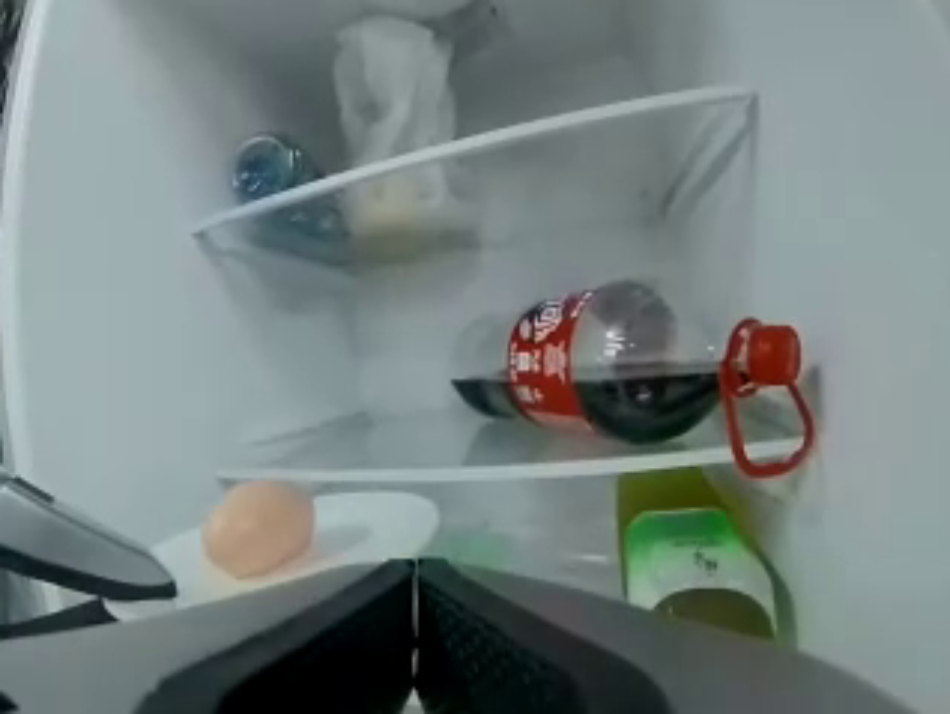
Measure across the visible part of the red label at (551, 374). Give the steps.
Physical size: about 8.5 cm
Edge pixels: (551, 303), (551, 425)
Size in pixels = 425 - 303 = 122 px
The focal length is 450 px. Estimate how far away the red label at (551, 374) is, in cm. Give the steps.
Depth = focal length * physical size / size in pixels = 450 * 8.5 / 122 = 31.4 cm
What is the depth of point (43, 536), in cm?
12.2
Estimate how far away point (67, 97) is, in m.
0.24
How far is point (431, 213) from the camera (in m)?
0.40
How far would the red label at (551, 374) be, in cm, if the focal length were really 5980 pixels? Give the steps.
Depth = focal length * physical size / size in pixels = 5980 * 8.5 / 122 = 416.6 cm
